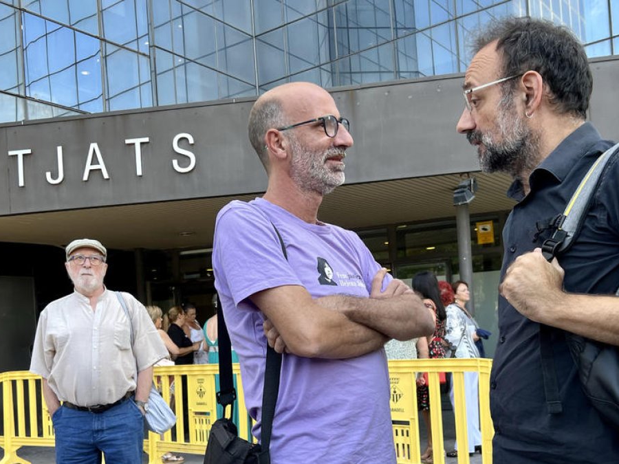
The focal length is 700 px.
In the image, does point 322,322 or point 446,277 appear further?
point 446,277

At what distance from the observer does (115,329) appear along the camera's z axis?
16.0 ft

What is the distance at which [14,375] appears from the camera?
8467mm

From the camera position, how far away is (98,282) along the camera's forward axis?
4993 millimetres

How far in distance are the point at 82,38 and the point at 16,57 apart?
251 cm

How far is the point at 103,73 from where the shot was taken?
18.1 meters

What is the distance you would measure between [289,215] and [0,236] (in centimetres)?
1092

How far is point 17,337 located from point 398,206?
7.69 metres

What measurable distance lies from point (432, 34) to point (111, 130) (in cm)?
1446

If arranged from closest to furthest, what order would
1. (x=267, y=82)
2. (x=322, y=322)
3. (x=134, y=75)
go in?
1. (x=322, y=322)
2. (x=134, y=75)
3. (x=267, y=82)

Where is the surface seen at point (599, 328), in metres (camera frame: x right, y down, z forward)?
(0.60, 0.20, 1.44)

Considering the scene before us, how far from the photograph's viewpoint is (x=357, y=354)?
2112 millimetres

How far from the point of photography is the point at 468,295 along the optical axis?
8.57 meters

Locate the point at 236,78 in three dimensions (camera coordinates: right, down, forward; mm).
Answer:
(-2455, -5162, 23301)

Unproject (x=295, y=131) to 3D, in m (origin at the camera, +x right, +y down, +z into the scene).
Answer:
(-0.05, -0.34, 2.32)

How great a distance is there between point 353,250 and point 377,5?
21.3 metres

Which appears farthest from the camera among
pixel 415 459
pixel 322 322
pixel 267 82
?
pixel 267 82

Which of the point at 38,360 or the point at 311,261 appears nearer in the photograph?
the point at 311,261

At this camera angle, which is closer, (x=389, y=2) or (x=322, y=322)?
(x=322, y=322)

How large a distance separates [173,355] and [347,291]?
322 inches

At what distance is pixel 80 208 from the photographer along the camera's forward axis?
9391 mm

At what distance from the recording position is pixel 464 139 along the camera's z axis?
27.7ft

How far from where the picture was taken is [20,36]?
15562 mm
